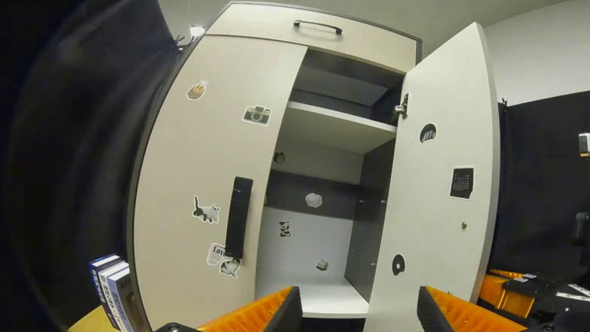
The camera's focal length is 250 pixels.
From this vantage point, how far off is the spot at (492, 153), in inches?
~6.8 in

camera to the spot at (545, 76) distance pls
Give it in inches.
~25.7 in

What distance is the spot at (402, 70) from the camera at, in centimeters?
~46.3 cm

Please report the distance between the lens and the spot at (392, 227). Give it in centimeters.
~37.4 cm

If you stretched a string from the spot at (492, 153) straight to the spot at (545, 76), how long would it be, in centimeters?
~129.8 cm

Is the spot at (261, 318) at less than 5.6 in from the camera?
Yes

